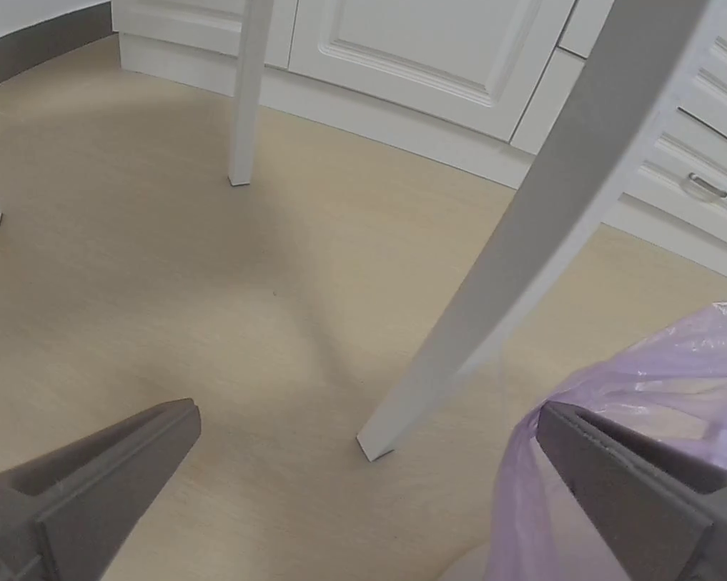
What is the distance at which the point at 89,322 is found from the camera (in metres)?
0.304

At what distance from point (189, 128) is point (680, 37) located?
2.067 ft

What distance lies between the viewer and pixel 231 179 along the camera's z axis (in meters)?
0.465

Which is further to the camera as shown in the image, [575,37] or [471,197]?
[471,197]

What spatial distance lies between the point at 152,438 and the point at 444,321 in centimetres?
12.8

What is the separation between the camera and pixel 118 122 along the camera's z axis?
50.0cm

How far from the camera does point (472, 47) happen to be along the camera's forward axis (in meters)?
0.466

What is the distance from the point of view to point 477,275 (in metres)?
0.144

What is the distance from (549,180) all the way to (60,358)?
38.1 cm

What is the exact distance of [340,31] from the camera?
488 millimetres

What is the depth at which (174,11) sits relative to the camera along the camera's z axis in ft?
1.628

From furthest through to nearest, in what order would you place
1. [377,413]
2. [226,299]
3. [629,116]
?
1. [226,299]
2. [377,413]
3. [629,116]

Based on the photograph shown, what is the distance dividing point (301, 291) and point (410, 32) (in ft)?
1.372

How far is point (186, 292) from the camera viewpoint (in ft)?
1.162

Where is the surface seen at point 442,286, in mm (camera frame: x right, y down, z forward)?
(96, -4, 448)

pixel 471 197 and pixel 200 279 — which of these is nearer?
pixel 200 279

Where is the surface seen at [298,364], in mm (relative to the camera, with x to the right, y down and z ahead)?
(-59, 69, 339)

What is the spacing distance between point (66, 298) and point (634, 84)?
440 millimetres

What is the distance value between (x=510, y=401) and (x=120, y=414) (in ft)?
1.177

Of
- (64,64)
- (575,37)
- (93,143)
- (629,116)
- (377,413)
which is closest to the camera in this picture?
(629,116)

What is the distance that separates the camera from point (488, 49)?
0.463 metres

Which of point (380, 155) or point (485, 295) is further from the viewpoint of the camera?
point (380, 155)

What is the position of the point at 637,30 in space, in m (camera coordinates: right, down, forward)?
(0.070, -0.063, 0.065)
